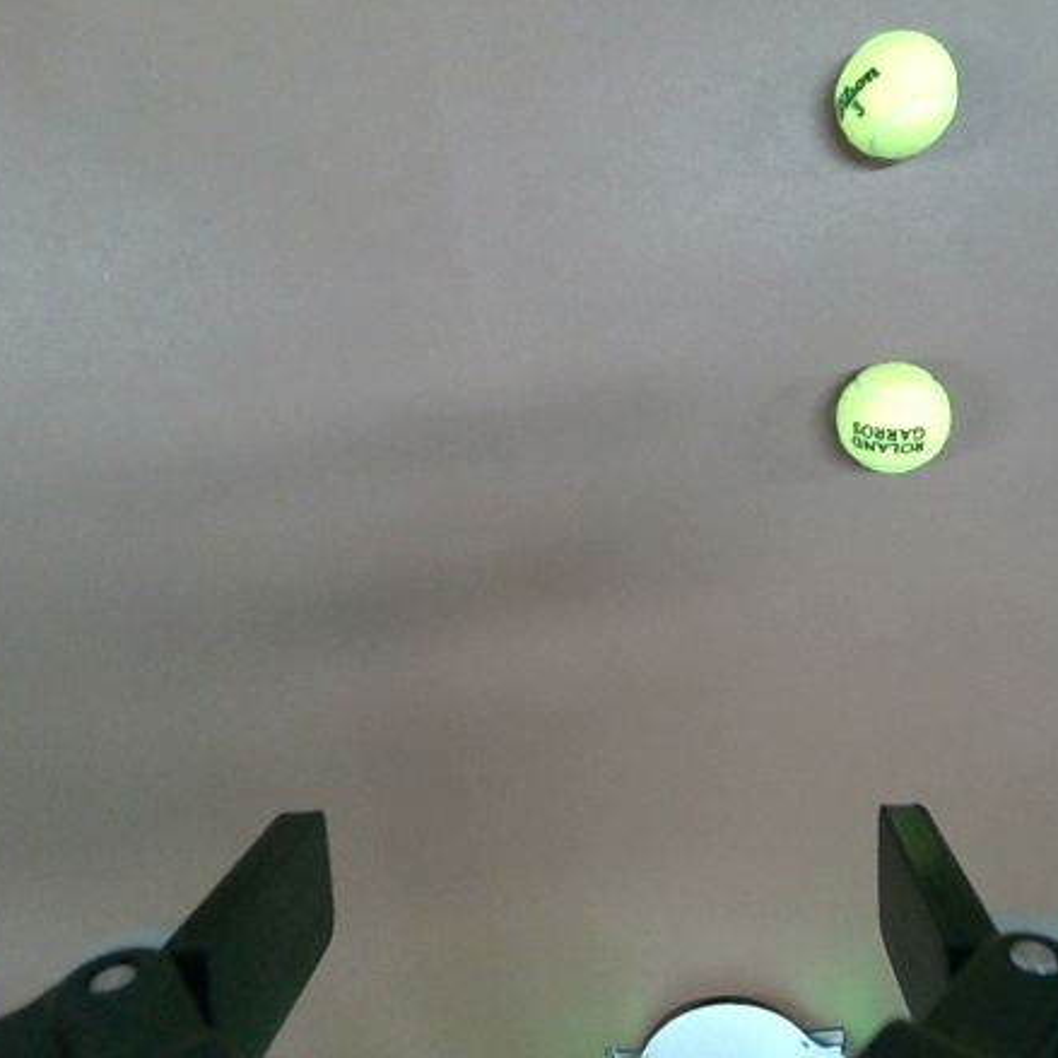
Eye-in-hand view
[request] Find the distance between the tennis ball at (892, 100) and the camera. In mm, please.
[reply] About 509 mm from the camera.
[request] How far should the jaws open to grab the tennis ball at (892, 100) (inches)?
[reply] Somewhere near 2.6 in.
